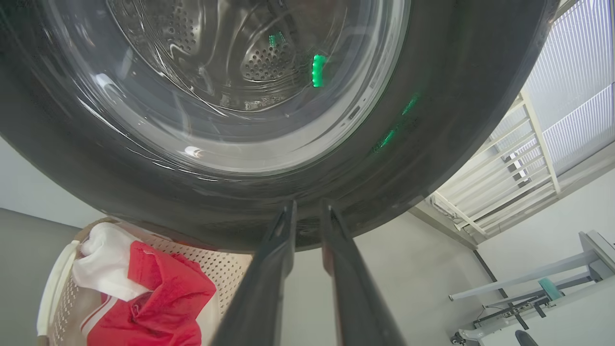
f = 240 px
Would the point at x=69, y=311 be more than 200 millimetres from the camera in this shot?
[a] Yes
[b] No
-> a
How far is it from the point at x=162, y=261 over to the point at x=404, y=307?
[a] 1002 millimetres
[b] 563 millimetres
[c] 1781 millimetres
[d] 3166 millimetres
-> a
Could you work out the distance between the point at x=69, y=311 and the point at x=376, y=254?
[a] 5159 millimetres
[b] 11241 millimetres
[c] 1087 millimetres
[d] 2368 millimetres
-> c
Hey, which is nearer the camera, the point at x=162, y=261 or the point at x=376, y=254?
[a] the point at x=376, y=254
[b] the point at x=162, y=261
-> b
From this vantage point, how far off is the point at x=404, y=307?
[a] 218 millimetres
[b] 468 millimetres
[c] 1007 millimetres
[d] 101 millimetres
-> c
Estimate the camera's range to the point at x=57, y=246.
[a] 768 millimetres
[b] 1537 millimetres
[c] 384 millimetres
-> c
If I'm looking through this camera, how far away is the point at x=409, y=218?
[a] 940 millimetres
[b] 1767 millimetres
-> b
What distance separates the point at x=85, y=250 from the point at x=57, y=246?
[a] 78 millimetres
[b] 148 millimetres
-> b
